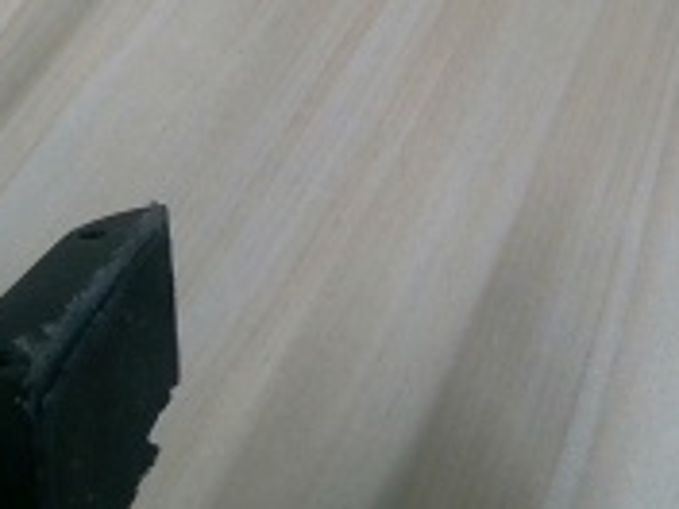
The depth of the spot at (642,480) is 13.8cm.
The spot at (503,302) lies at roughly 14.8cm from the camera.
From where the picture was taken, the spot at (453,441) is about 13.8cm away.
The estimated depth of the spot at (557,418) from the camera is 14.1cm.
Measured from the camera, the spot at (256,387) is 13.9cm away.
